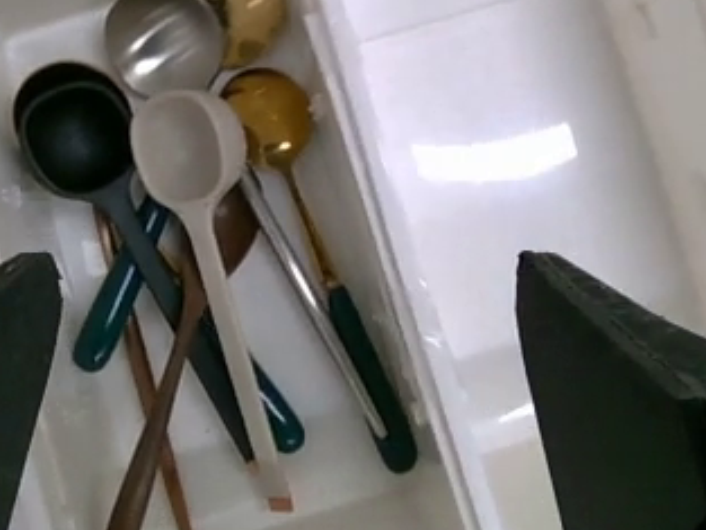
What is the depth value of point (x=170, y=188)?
Approximately 34.8 cm.
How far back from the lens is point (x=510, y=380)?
Around 38.7 cm.
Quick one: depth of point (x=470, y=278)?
Close to 38.4 cm.
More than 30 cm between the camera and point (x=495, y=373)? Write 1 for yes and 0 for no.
1
